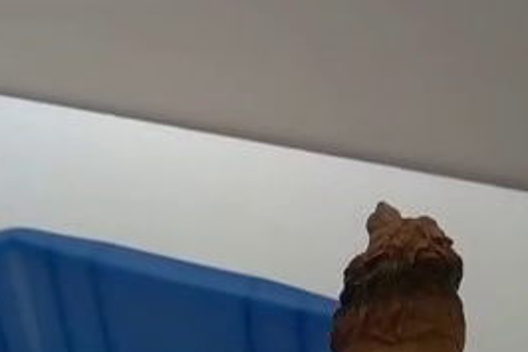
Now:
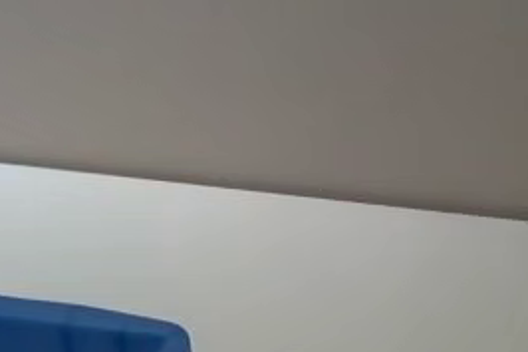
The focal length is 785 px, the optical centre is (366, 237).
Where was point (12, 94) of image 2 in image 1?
[198, 62]
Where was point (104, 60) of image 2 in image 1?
[289, 32]
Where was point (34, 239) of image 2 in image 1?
[210, 207]
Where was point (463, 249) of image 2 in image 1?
out of view
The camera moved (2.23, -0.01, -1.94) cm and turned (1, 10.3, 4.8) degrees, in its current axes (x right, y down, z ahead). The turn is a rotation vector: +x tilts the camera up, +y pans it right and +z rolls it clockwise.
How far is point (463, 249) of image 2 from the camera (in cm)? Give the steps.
Match in image 1: out of view, so can't triangulate
Depth ≈ 50.0 cm
